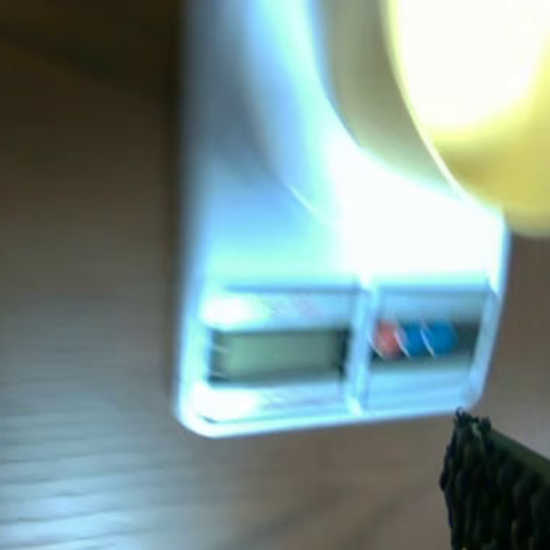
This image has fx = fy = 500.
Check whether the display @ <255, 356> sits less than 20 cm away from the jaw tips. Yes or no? yes
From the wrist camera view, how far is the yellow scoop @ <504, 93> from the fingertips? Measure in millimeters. 174 mm in a straight line.
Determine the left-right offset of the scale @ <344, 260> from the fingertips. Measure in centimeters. 5.1 cm to the right or so.
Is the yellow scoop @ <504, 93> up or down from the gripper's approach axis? The gripper should go up.
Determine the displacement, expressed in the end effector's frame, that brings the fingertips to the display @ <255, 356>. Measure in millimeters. It's 16 mm to the right, 41 mm down and 89 mm forward.
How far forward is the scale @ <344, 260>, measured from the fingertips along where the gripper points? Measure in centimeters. Looks like 11.0 cm.
